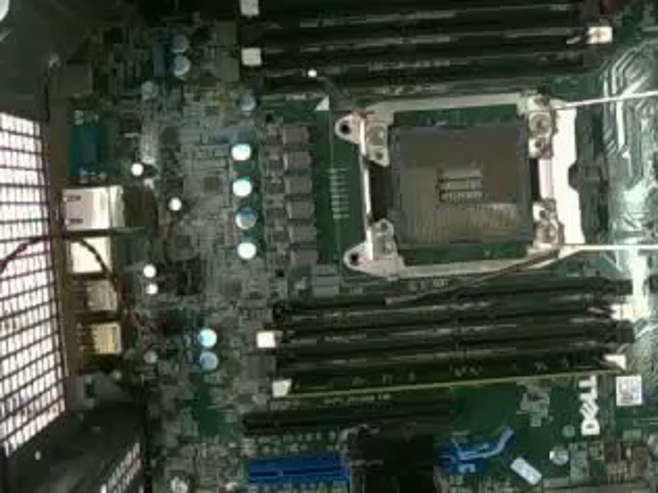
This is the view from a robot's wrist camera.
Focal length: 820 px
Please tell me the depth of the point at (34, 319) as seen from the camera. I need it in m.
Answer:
0.284 m
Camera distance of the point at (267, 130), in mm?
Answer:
343 mm
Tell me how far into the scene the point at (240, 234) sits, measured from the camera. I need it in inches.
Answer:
13.6 in
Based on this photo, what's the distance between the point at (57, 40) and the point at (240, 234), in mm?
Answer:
111 mm
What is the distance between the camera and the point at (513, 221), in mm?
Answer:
343 mm
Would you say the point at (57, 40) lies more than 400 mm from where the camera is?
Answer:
No
